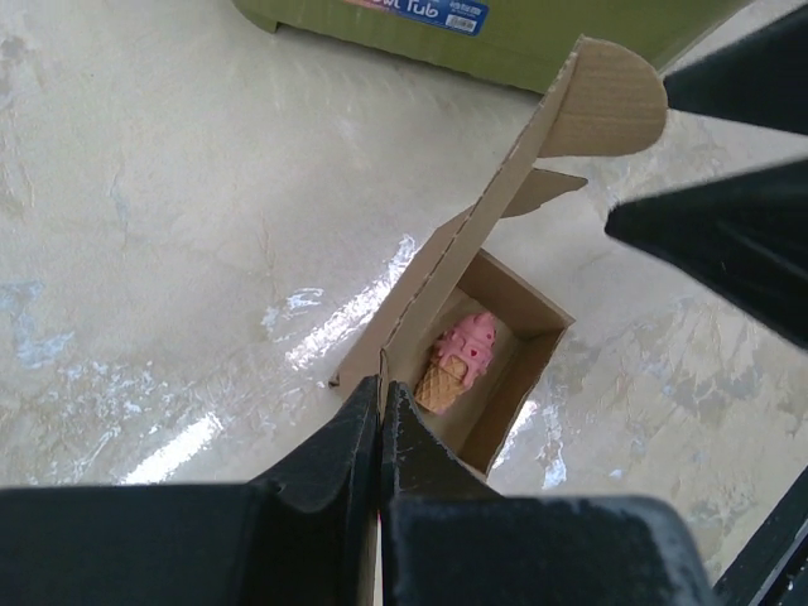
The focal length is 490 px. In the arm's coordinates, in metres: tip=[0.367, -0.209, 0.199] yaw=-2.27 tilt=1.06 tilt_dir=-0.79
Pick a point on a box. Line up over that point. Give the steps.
Box: pixel (604, 107)
Going straight down, the gripper lands at: (351, 401)
Gap right in the picture ≈ 0.065 m
Gap up in the picture ≈ 0.086 m
Picture right, in the arm's axes = (cos(yaw), sin(yaw)) = (cos(-2.27), sin(-2.27)) = (-0.644, -0.765)
Picture up, in the arm's axes = (-sin(yaw), cos(yaw)) = (0.765, -0.644)
Move = gap right × picture right + gap up × picture up = 0.065 × (-0.644, -0.765) + 0.086 × (0.765, -0.644) = (0.024, -0.105) m
Goal = tip + move = (0.367, -0.209) + (0.024, -0.105) = (0.391, -0.314) m
Length of the move = √(0.024² + (-0.105)²) = 0.108 m
Lined up before the move (within 0.02 m)? 0.108 ≥ 0.02, so no
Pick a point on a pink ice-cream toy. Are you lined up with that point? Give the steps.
Pink ice-cream toy: pixel (463, 347)
Going straight down, the gripper lands at: (351, 401)
Gap right in the picture ≈ 0.066 m
Gap up in the picture ≈ 0.032 m
Picture right, in the arm's axes = (cos(yaw), sin(yaw)) = (cos(-2.27), sin(-2.27)) = (-0.644, -0.765)
Picture up, in the arm's axes = (-sin(yaw), cos(yaw)) = (0.765, -0.644)
Move = gap right × picture right + gap up × picture up = 0.066 × (-0.644, -0.765) + 0.032 × (0.765, -0.644) = (-0.018, -0.071) m
Goal = tip + move = (0.367, -0.209) + (-0.018, -0.071) = (0.349, -0.280) m
Length of the move = √((-0.018)² + (-0.071)²) = 0.073 m
Lined up (within 0.02 m)? 0.073 ≥ 0.02, so no
